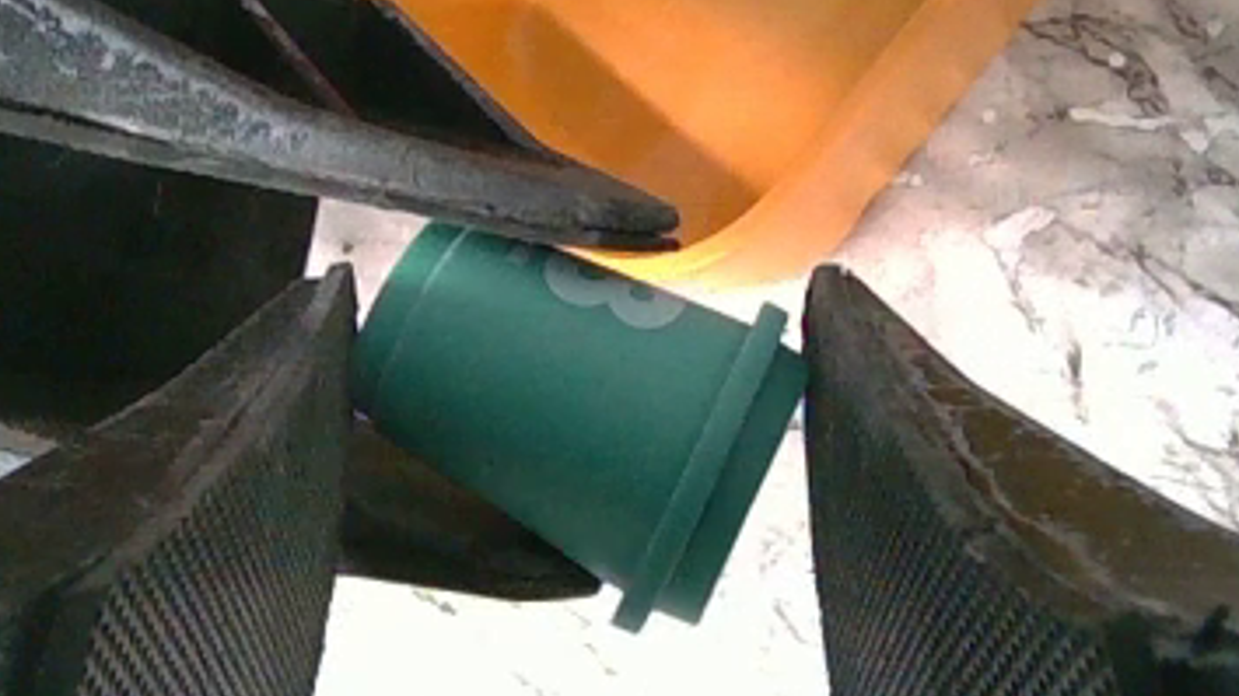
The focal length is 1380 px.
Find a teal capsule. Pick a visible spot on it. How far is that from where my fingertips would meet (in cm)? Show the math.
Where the fingertips would meet: pixel (547, 314), depth ~ 14.9 cm
Teal capsule: pixel (575, 403), depth ~ 13.3 cm
Ahead = object depth - fingertip depth = 13.3 - 14.9 = -1.6 cm
Right of the fingertips ~ 0.3 cm
Down from the fingertips ~ 0.7 cm
Distance = sqrt(ahead**2 + right**2 + down**2) = sqrt((-1.6)**2 + 0.3**2 + 0.7**2) = 1.8 cm
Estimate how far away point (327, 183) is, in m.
0.14
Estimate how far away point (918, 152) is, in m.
0.36
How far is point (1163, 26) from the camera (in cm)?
34.3
